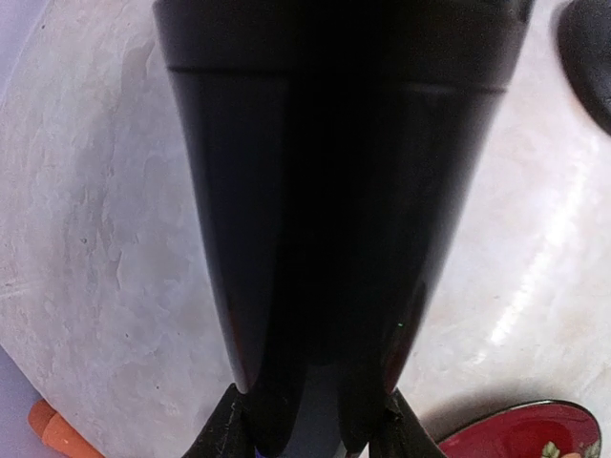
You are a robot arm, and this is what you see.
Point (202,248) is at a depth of one hundred ninety-six millimetres.
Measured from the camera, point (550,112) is one hundred fifty-two millimetres away.
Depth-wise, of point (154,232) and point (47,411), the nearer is point (154,232).
